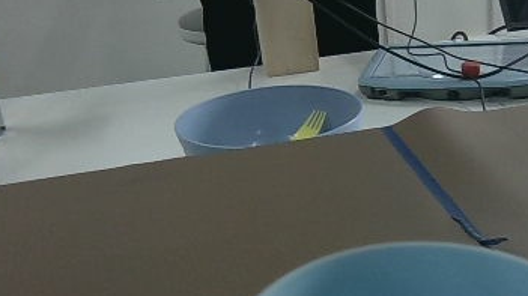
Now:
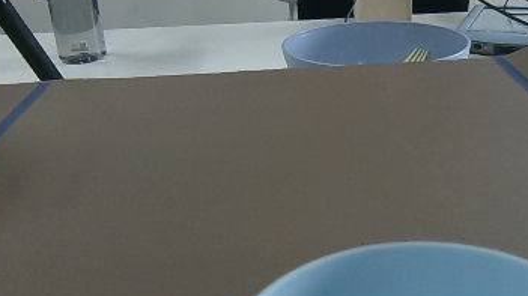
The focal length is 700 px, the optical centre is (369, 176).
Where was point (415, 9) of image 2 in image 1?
[322, 53]
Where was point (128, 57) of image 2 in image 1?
[29, 131]
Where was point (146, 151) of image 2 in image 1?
[22, 282]
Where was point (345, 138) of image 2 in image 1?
[228, 247]
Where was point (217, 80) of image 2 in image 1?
[103, 180]
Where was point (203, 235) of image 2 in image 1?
out of view
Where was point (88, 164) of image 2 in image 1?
out of view
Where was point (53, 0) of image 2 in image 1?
out of view
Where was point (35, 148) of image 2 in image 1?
out of view
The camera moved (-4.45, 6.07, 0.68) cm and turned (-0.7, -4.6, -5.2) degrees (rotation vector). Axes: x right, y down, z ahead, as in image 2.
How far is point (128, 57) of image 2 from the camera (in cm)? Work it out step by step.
Same point in image 1: (29, 131)
Lens distortion: small
Without the rotation = (29, 131) rotated by (0.7, 4.6, 5.2) degrees = (101, 97)
Disparity in y = 97 − 57 = 40 px
Pixels from centre = 97 − 176 = -79 px
Depth = (focal length × move down − pixels from centre × move ahead) ÷ disparity = (700 × 6.07 − (-79) × 0.68) ÷ 40 = (4249 − (-53.72)) ÷ 40 = 4302.72 ÷ 40 = 107.6 cm
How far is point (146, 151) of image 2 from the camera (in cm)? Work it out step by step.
Same point in image 1: (22, 282)
Lens distortion: small
Without the rotation = (22, 282) rotated by (0.7, 4.6, 5.2) degrees = (82, 241)
Disparity in y = 241 − 151 = 90 px
Pixels from centre = 241 − 176 = 65 px
Depth = (focal length × move down − pixels from centre × move ahead) ÷ disparity = (700 × 6.07 − 65 × 0.68) ÷ 90 = (4249 − 44.2) ÷ 90 = 4204.8 ÷ 90 = 46.7 cm
